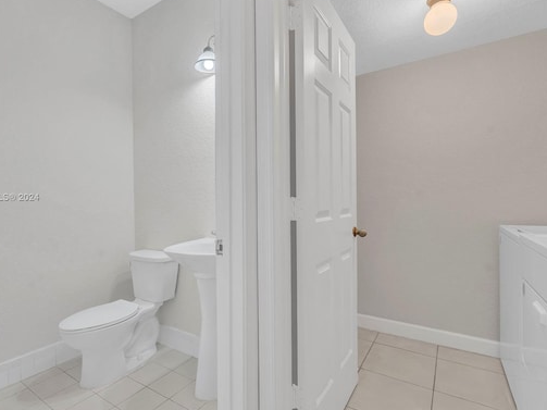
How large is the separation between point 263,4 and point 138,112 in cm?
164

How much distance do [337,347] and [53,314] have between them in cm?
178

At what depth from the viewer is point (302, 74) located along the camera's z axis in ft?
3.73

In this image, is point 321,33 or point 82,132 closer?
point 321,33

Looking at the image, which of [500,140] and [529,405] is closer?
[529,405]

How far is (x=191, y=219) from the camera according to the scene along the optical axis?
6.85 ft

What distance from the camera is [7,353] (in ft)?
5.60

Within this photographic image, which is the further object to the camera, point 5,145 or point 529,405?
point 5,145

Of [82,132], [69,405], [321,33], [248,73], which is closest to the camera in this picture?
[248,73]

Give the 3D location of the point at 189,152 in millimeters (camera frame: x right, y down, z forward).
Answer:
(-584, -362, 2090)

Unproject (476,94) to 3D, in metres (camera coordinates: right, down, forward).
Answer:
(1.37, -0.76, 2.21)

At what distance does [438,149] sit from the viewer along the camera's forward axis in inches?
92.0

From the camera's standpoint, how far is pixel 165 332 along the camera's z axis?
2190mm

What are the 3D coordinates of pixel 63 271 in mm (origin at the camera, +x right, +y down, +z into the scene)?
(-1407, 444, 1968)

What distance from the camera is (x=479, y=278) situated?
2251 mm

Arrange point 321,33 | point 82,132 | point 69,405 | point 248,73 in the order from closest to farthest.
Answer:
point 248,73 → point 321,33 → point 69,405 → point 82,132

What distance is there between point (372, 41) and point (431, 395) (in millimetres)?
2170

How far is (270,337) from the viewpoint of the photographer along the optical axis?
43.1 inches

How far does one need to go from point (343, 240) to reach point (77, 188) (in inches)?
70.6

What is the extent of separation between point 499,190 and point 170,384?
240 cm

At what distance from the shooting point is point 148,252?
2150mm

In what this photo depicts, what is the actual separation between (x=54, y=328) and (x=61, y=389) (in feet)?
1.34

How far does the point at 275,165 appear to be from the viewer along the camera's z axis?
1.08m
